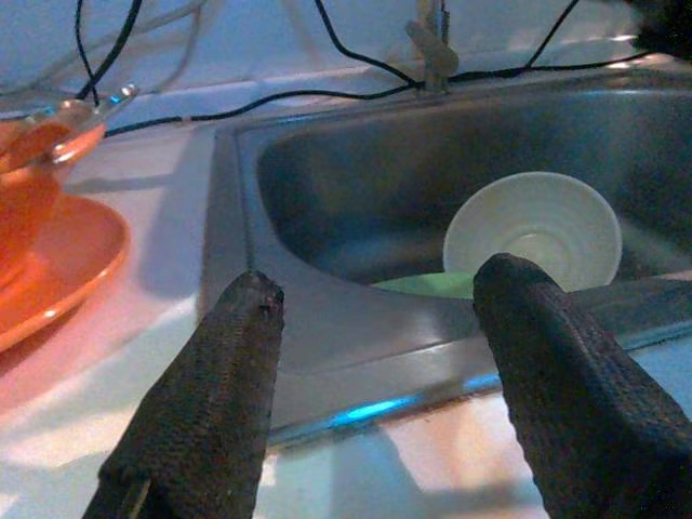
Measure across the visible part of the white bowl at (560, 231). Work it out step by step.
True size ≈ 16.1 cm
Opposite edges: (453, 217), (622, 240)
Size in pixels = √((622 - 453)² + (240 - 217)²) = 171 px
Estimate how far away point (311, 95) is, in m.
0.542
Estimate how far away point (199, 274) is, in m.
0.212
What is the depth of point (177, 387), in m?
0.066
